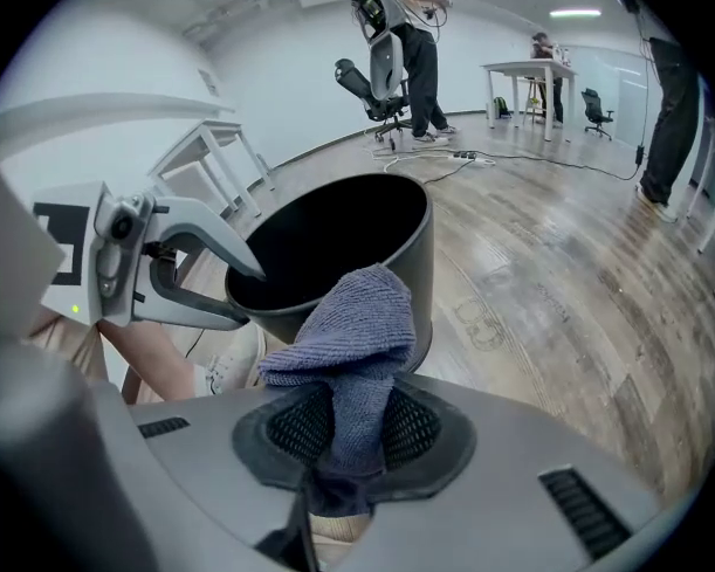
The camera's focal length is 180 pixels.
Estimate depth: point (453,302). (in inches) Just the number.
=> 13.2
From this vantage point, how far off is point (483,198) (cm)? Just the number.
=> 51.6
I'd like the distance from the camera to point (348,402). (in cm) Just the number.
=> 8.3
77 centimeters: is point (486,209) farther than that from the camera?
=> No
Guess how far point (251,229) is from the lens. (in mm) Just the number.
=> 1046
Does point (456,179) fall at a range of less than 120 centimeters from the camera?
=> Yes
